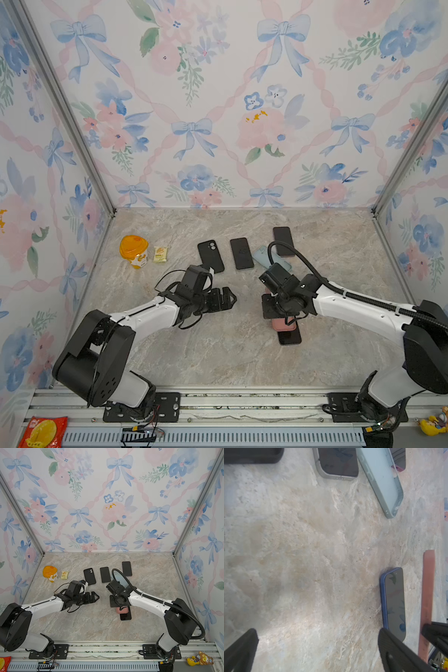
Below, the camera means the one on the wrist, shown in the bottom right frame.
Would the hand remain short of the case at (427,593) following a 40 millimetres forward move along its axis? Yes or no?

Yes

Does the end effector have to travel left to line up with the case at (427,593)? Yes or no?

No

